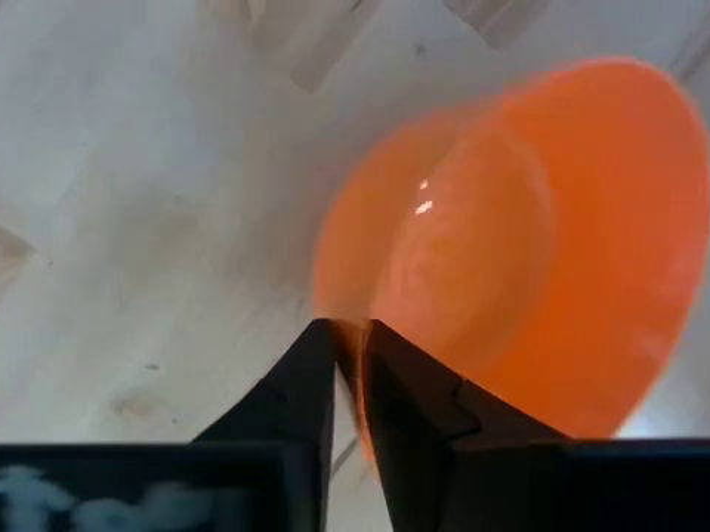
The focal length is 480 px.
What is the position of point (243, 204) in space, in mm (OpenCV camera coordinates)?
(-37, -20, 156)

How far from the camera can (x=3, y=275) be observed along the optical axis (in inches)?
5.70

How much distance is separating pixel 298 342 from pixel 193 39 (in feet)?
0.343

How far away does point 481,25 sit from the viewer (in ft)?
0.521

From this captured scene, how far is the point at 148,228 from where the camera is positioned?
15.1 centimetres

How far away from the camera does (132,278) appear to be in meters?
0.154

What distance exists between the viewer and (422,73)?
6.23 inches

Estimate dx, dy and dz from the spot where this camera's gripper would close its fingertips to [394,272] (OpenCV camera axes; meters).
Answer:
(0.011, -0.016, 0.042)

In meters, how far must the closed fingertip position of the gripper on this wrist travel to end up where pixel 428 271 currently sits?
0.053

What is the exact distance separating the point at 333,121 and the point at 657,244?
0.105 metres

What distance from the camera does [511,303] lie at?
0.166m

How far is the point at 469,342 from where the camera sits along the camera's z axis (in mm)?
165

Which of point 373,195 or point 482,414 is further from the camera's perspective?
point 373,195

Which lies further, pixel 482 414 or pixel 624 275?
pixel 624 275

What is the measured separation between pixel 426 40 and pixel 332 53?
0.102ft

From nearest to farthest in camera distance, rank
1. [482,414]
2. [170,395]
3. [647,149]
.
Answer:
[482,414], [647,149], [170,395]

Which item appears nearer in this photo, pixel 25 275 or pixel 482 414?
pixel 482 414

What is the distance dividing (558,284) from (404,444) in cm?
10.8

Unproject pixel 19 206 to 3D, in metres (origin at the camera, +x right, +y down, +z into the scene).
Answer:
(-0.105, -0.019, 0.141)

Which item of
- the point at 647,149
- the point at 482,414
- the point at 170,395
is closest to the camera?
the point at 482,414

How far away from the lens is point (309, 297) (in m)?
0.168

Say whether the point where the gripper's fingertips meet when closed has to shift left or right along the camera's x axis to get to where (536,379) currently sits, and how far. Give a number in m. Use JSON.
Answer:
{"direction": "right", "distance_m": 0.057}

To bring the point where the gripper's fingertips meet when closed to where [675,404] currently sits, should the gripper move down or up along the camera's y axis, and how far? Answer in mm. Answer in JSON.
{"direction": "down", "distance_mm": 39}

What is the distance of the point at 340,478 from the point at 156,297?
0.099 metres

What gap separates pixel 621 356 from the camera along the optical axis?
155 mm

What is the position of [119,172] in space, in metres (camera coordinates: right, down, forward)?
(-0.075, -0.030, 0.145)

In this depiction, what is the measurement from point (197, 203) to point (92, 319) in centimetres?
5.3
